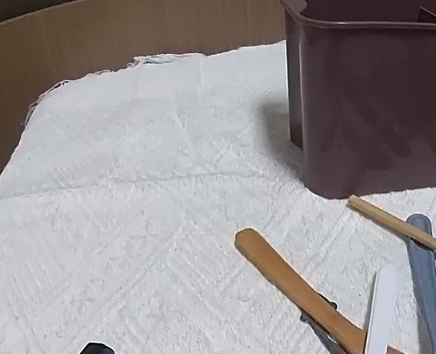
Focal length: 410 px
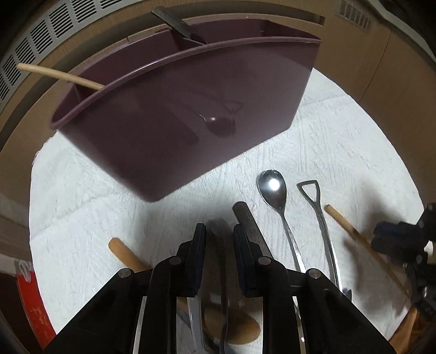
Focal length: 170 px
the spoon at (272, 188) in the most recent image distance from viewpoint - 14 cm.
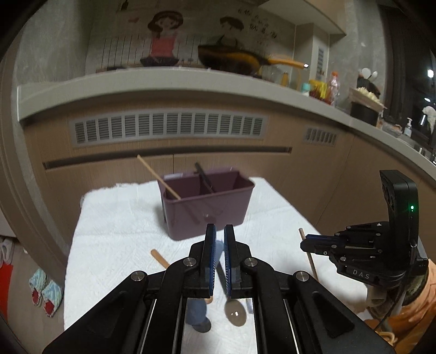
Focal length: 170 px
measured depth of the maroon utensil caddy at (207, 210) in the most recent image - 31 cm.
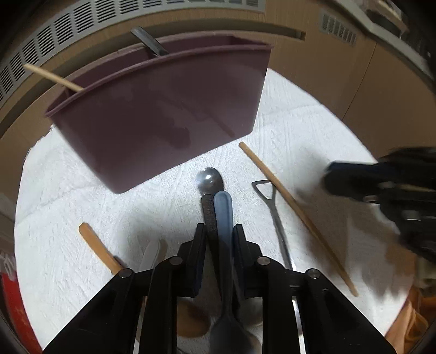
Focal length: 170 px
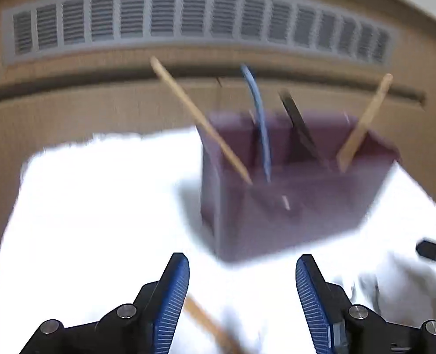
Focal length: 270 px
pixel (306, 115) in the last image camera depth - 26 cm.
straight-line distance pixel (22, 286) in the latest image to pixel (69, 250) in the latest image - 6 cm.
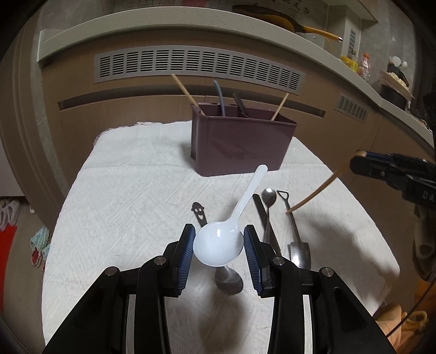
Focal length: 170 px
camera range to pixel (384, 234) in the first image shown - 21 cm.
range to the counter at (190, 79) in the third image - 34 cm.
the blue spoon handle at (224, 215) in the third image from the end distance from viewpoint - 13 cm.
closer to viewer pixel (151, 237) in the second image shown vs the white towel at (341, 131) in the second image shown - Pixel (151, 237) in the second image shown.
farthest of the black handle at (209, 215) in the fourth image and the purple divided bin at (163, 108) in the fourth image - The black handle.
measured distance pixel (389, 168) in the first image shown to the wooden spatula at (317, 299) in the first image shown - 9 cm.
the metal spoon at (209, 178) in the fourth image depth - 16 cm.
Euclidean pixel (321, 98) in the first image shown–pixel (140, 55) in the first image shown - 26 cm.
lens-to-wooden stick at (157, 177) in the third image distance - 31 cm.
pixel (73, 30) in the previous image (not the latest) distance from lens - 26 cm.
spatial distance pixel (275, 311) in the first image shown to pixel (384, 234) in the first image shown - 8 cm.
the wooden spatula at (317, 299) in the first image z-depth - 18 cm.
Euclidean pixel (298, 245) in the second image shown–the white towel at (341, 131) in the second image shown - 16 cm.
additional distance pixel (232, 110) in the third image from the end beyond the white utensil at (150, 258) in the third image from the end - 3 cm.
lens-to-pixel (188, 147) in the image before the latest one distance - 37 cm.
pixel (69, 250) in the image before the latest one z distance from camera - 23 cm.
